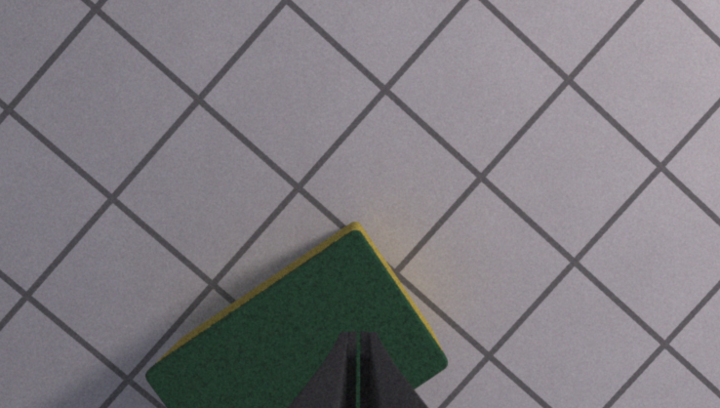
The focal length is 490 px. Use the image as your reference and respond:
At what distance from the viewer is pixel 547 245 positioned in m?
0.227

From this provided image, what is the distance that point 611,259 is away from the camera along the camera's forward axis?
22.8 cm

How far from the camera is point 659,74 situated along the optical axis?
223 millimetres

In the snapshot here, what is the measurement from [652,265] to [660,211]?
0.086 ft

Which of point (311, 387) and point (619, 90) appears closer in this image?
point (311, 387)

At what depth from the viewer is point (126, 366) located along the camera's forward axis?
8.99 inches

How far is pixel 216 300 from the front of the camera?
227mm

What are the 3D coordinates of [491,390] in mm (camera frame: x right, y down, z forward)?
(62, 89, 231)

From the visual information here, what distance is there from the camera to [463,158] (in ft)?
0.735

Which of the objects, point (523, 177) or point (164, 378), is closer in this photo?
point (164, 378)

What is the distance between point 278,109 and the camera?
0.221 m

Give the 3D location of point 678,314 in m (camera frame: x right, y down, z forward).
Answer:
(0.152, 0.053, 0.230)

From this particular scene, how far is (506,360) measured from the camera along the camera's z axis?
9.08 inches

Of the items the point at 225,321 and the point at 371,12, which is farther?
the point at 371,12

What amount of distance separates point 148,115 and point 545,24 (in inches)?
7.28

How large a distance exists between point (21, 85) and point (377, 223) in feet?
0.560

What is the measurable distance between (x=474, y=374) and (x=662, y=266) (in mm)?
102
